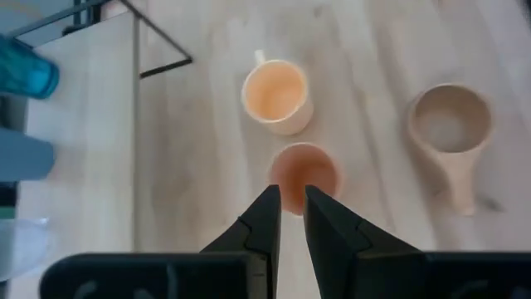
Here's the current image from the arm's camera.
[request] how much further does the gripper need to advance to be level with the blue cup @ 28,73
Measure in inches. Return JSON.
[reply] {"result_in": 11}
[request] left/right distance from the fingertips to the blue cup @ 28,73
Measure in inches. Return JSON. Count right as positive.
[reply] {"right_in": -13}
